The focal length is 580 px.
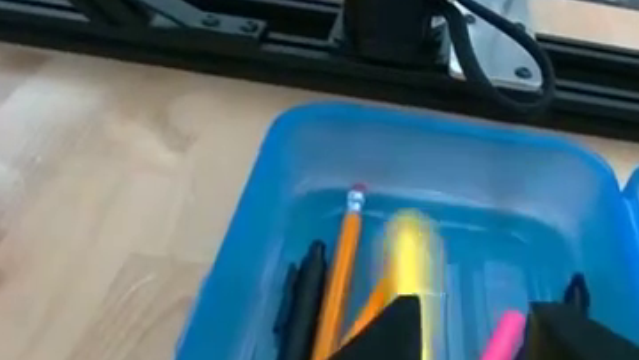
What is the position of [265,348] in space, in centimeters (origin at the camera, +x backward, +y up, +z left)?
(-19.4, -5.7, 1.8)

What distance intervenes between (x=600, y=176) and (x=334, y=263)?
0.113 meters

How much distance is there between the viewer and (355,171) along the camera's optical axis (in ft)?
0.809

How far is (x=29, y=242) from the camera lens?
232mm

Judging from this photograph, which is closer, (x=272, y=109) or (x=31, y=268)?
(x=31, y=268)

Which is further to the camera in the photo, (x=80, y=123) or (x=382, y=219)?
(x=80, y=123)

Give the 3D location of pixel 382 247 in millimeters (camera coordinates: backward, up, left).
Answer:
(-228, -27, -26)

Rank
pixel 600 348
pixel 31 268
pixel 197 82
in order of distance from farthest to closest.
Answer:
pixel 197 82
pixel 31 268
pixel 600 348

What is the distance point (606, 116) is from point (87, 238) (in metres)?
0.250

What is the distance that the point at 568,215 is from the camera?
9.05 inches

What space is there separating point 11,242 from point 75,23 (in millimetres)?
138

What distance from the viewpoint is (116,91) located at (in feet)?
1.011

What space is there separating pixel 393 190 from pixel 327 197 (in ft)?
0.094

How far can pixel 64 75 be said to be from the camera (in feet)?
1.039

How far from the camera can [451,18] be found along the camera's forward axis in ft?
0.872

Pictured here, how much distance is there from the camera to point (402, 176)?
0.805 ft

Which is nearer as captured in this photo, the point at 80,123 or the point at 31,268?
the point at 31,268

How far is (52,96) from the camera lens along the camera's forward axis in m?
0.303

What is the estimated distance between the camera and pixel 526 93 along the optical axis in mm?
284

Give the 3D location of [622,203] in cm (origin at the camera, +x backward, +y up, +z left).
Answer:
(-20.3, -0.8, -11.5)

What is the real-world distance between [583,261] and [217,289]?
142 millimetres

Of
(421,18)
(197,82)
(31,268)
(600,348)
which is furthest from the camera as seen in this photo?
(197,82)

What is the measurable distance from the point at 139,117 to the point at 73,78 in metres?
0.048
